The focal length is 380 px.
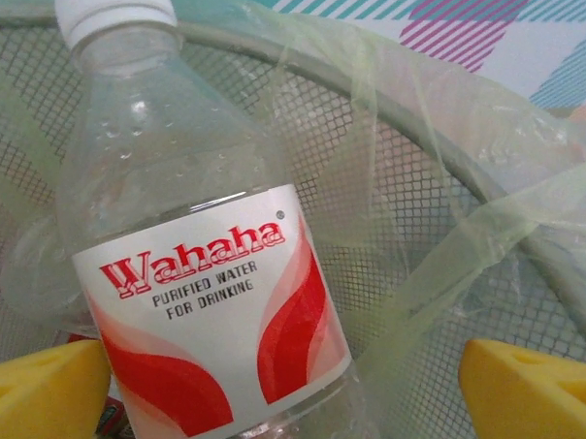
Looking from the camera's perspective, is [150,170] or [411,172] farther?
[411,172]

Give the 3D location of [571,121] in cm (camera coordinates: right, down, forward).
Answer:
(29.8, -10.5, 41.3)

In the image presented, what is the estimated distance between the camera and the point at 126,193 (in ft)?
0.292

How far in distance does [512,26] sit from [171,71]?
259mm

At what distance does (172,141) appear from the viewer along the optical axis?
0.094 meters

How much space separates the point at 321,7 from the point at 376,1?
0.107ft

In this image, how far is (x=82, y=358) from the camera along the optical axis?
81 millimetres

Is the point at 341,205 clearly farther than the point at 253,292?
Yes

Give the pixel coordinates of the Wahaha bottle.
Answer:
(209, 304)

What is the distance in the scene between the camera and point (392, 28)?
227mm

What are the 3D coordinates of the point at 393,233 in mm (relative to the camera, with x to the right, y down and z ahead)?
(38, 5, 145)

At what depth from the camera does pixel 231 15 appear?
13.7 cm

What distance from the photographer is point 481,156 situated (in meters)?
0.120

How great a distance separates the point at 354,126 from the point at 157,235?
0.084 meters

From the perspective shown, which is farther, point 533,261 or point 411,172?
point 411,172

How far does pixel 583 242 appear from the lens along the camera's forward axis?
103 mm

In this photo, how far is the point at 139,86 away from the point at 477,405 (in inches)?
4.47

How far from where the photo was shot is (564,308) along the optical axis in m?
0.101
